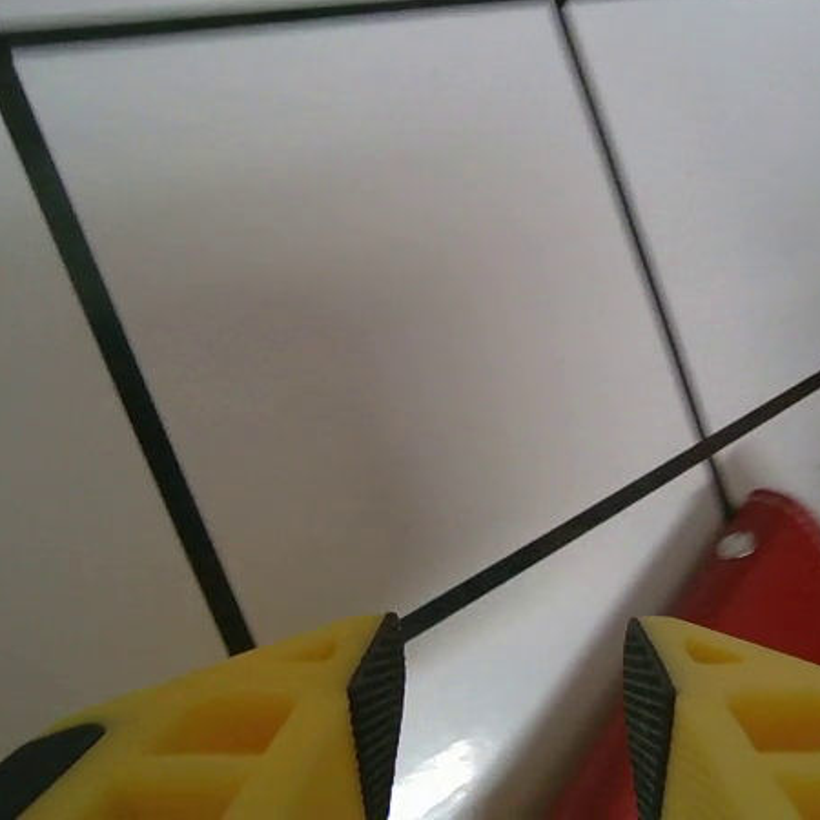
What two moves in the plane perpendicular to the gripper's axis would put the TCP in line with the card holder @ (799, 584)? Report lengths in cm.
right by 5.9 centimeters, down by 2.9 centimeters

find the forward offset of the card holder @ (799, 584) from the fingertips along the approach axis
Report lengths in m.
0.045 meters

